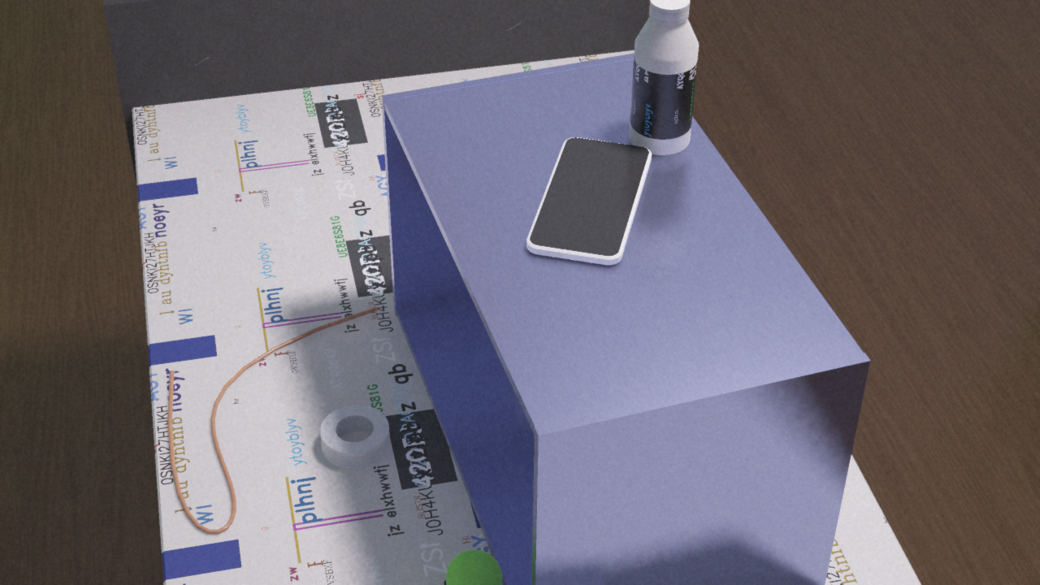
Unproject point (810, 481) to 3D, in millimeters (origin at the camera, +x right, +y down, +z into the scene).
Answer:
(209, 136, 1134)

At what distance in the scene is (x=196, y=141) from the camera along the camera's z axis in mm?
1680

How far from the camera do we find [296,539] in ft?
4.12

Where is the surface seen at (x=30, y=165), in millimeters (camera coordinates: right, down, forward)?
(-899, -234, 2894)

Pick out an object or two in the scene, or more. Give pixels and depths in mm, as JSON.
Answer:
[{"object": "phone", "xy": [590, 201], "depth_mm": 1193}, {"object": "bottle", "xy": [664, 79], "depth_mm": 1209}]

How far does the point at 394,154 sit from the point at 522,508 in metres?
0.32

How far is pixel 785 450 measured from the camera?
110.3 cm

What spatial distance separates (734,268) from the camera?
3.760 feet

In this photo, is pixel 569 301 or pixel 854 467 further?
pixel 854 467

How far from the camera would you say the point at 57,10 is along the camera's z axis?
3.32 metres

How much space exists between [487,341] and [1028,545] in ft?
3.69

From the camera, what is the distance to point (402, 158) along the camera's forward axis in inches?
53.33

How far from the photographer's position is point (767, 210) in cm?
280.4

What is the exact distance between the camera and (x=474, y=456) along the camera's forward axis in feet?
4.32

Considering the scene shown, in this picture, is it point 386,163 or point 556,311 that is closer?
point 556,311

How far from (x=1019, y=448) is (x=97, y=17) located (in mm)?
2052

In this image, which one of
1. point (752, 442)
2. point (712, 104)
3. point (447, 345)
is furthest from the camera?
point (712, 104)

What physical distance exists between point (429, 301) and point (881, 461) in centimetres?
109.2
